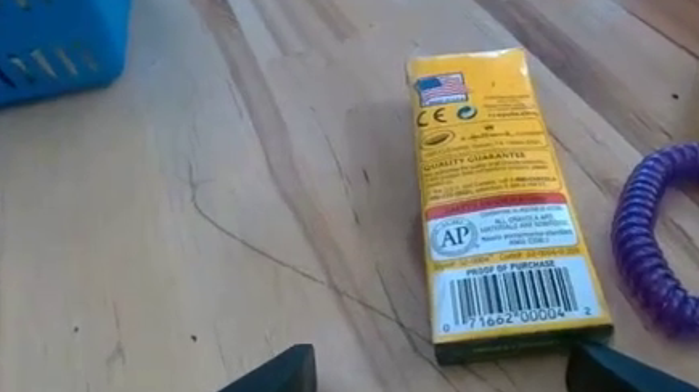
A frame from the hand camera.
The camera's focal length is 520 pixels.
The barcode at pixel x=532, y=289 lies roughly 1 in from the fingertips.
